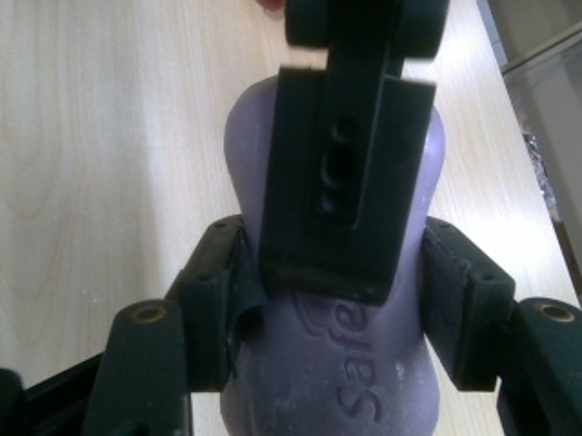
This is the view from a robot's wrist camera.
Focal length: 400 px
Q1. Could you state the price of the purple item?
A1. The price cannot be determined from the photo.

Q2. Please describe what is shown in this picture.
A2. A black robotic gripper with three visible fingers is positioned around a purple, contoured object with raised lettering, which lies on a light wooden surface.

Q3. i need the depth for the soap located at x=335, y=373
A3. 74 millimeters

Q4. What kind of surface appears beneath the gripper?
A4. It is a light-coloured surface with a wood grain.

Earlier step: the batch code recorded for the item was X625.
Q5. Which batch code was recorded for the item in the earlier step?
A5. X625

